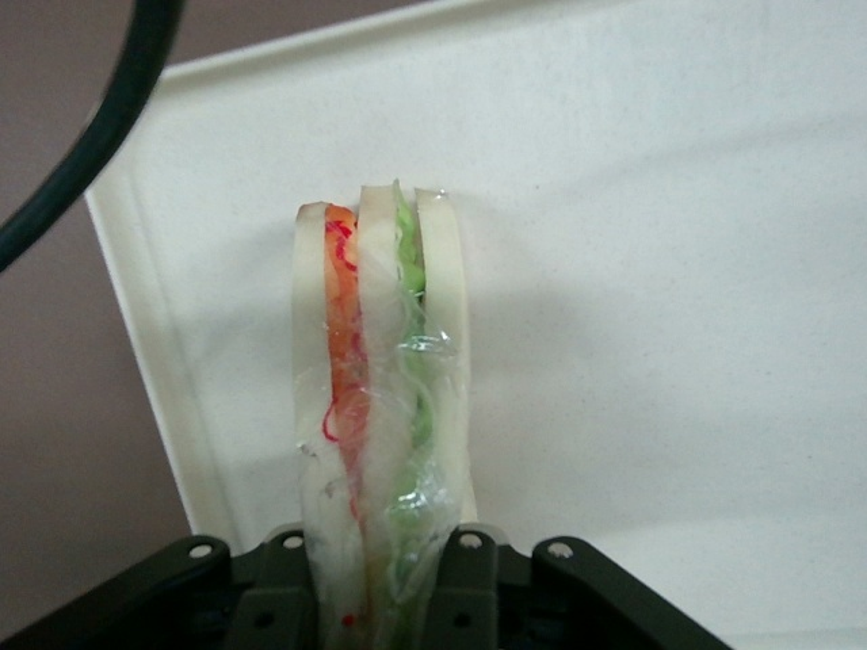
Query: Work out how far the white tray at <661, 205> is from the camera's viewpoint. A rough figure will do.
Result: Approximately 7 inches
